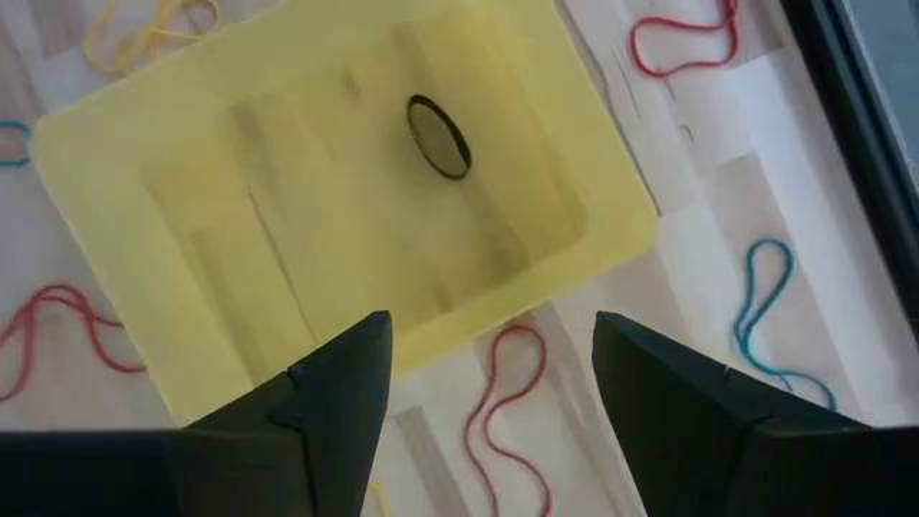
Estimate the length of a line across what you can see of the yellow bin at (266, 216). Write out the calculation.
Physical size ≈ 28.8 cm
Edge pixels: (112, 302), (581, 68)
Apparent size = √((581 - 112)² + (302 - 68)²) = 524 px
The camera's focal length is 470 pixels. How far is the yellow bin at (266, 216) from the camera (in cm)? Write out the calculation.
Distance = focal length × physical size / apparent size = 470 × 28.8 / 524 = 25.8 cm
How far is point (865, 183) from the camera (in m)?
0.297
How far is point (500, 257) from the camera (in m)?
0.291
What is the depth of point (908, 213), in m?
0.292
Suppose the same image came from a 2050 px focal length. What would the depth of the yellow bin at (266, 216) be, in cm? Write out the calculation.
Distance = focal length × physical size / apparent size = 2050 × 28.8 / 524 = 112.7 cm
